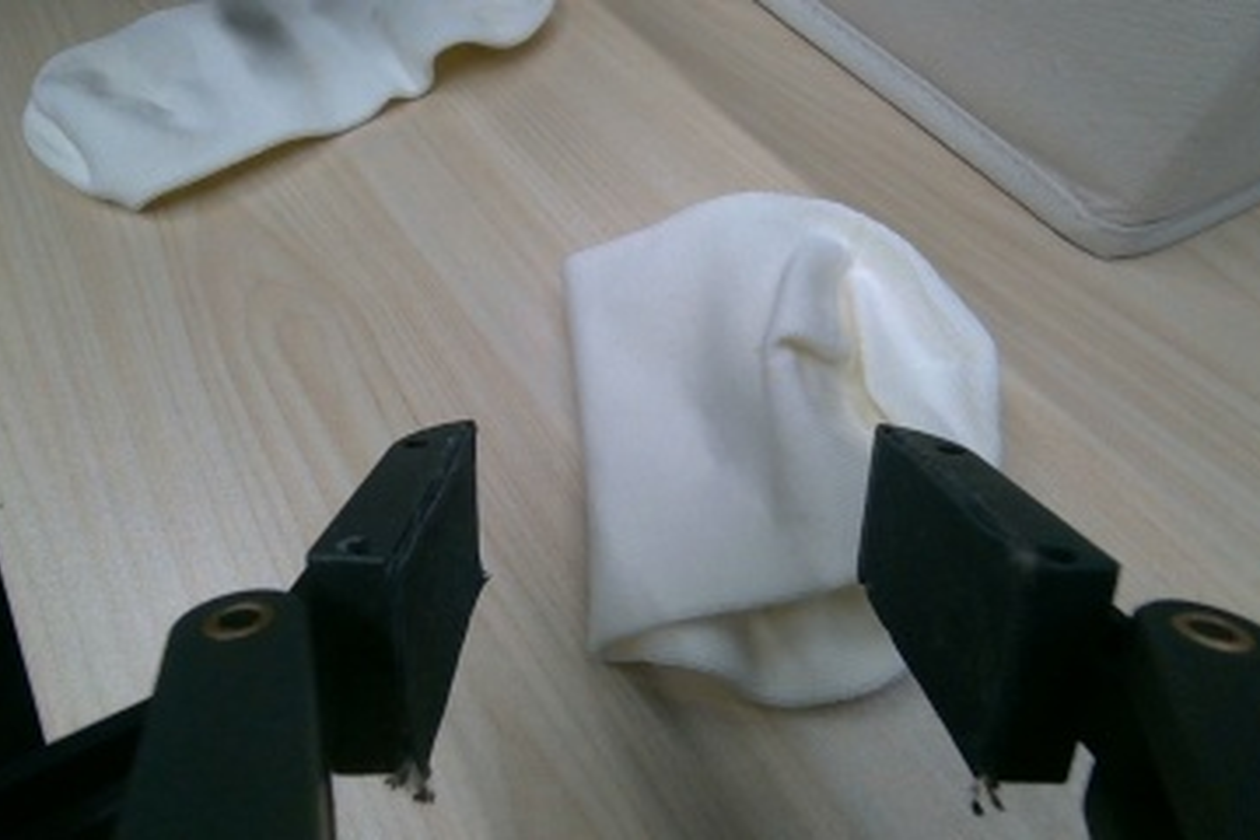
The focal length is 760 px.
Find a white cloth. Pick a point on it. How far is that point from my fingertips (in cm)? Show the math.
Where the fingertips would meet: at (657, 464), depth ≈ 11.2 cm
White cloth: at (771, 323), depth ≈ 13.1 cm
Forward = object depth − fingertip depth = 13.1 − 11.2 = 1.9 cm
Right of the fingertips ≈ 2.1 cm
Down from the fingertips ≈ -2.3 cm
Straight-line distance = √(forward² + right² + down²) = √(1.9² + 2.1² + (-2.3)²) = 3.6 cm
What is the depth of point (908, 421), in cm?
13.5
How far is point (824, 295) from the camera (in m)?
0.140
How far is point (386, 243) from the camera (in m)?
0.187
